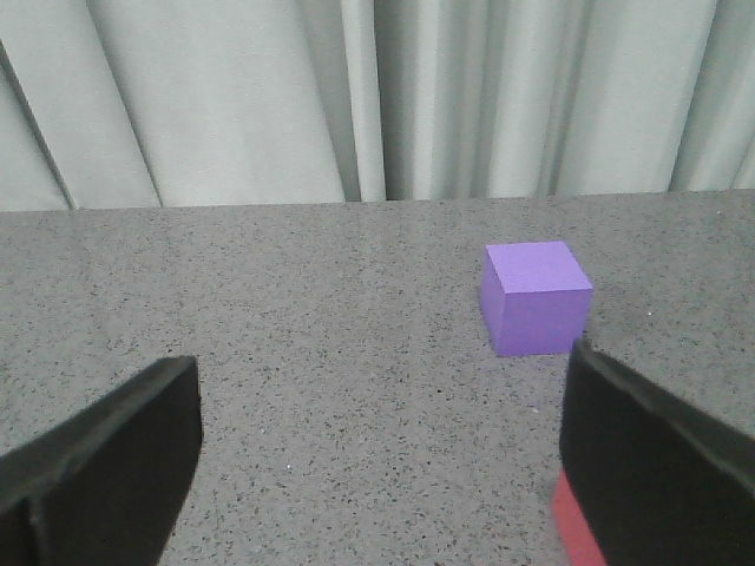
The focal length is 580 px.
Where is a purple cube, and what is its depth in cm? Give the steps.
Location: (538, 297)
Edges: (534, 243), (539, 353)
Size in pixels = √((539 - 534)² + (353 - 243)²) = 110 px
Real size ≈ 8.2 cm
Distance from the camera = focal length · real size / size in pixels = 580 · 8.2 / 110 = 43.2 cm
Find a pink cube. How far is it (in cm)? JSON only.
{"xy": [575, 530], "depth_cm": 29.3}
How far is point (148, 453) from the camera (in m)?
0.083
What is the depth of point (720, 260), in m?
0.519
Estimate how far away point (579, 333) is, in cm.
41.5
